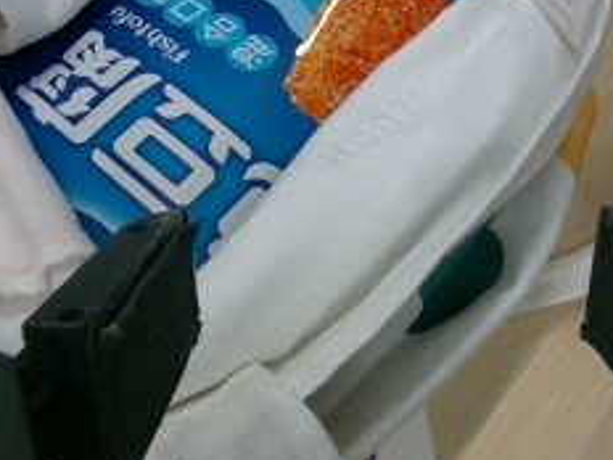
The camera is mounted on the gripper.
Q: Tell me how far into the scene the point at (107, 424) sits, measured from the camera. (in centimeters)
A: ~7.0 cm
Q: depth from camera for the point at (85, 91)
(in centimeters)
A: ~18.8 cm
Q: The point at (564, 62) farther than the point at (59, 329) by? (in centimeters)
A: ~13.3 cm
